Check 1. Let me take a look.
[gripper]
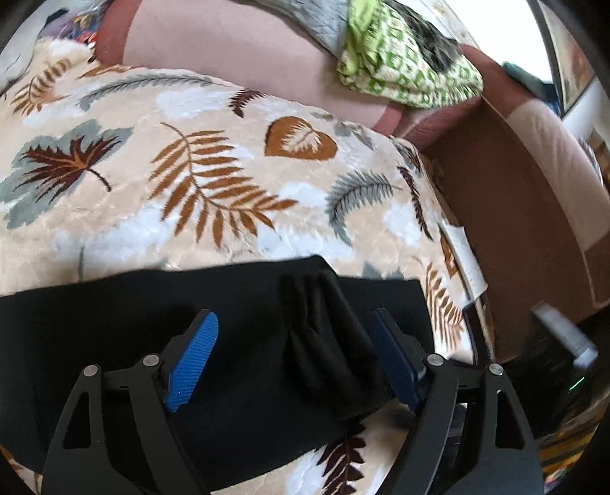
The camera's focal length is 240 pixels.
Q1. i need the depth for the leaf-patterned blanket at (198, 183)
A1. 20.6 centimetres

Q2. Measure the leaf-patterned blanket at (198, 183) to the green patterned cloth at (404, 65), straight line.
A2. 46.0 centimetres

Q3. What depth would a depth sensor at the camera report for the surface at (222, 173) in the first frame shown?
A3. 22.5 centimetres

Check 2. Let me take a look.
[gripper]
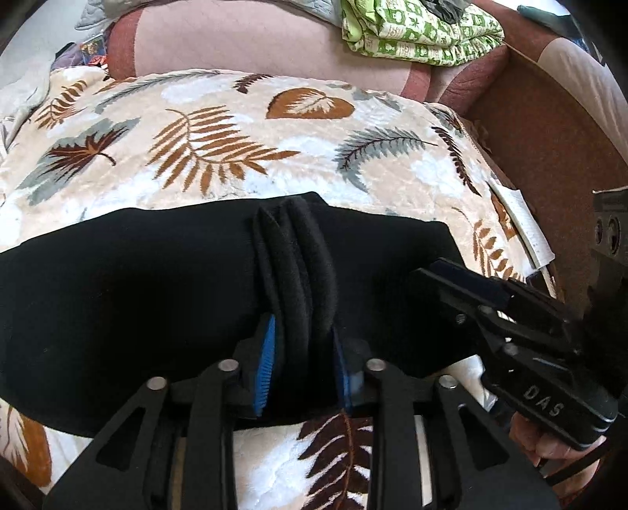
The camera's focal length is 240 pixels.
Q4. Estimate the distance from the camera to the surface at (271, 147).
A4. 23.0 centimetres

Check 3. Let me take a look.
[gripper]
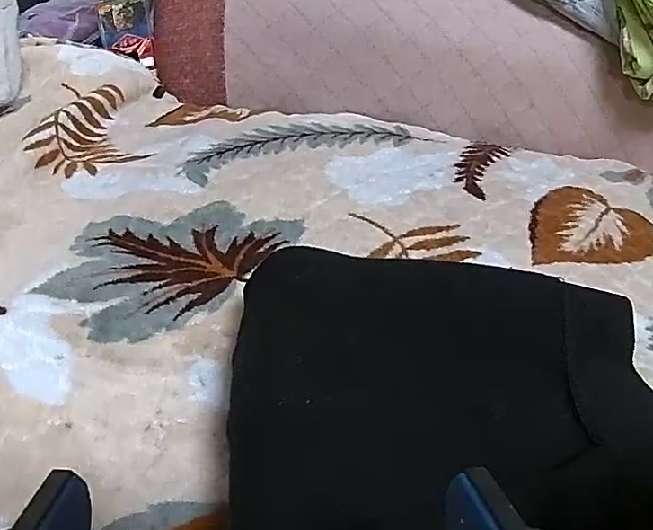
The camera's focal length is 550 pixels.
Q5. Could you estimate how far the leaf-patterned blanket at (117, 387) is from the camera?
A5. 24.7 centimetres

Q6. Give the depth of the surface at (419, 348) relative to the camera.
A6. 22.9 centimetres

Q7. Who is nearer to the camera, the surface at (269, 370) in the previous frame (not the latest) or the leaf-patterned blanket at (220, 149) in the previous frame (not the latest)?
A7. the surface at (269, 370) in the previous frame (not the latest)

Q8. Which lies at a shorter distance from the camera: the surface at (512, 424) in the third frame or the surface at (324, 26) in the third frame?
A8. the surface at (512, 424) in the third frame

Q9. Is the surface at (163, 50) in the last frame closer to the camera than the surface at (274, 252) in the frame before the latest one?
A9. nope

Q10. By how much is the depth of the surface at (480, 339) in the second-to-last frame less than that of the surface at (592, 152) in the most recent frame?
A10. 49.6 centimetres

